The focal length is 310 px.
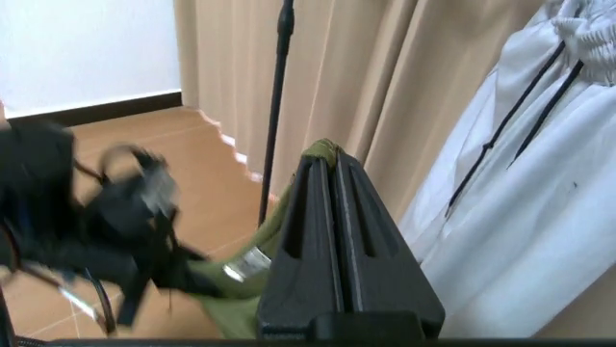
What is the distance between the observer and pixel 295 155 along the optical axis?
1.08 meters
